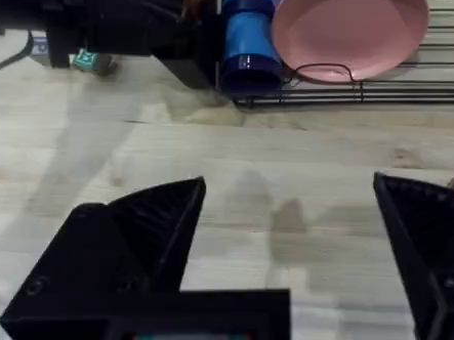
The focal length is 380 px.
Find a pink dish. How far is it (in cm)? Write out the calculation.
Location: (352, 17)
Endpoints: (272, 26), (426, 26)
Size in the image = 426 - 272 = 154 px
Actual size ~ 17.4 cm
Distance = focal length * actual size / size in the image = 380 * 17.4 / 154 = 42.9 cm
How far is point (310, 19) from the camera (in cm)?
43.1
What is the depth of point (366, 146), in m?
0.501
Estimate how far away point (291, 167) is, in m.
0.498
